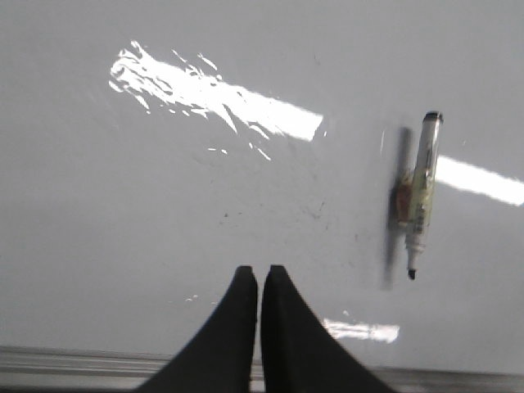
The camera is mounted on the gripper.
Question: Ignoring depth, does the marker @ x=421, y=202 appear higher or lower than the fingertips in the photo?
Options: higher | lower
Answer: higher

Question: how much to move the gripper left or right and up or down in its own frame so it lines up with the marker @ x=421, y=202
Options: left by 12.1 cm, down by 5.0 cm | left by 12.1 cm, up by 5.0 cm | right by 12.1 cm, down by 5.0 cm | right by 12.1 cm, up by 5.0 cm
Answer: right by 12.1 cm, down by 5.0 cm

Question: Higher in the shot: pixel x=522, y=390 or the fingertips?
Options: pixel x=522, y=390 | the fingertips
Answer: the fingertips

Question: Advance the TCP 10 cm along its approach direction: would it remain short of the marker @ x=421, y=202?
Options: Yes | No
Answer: Yes

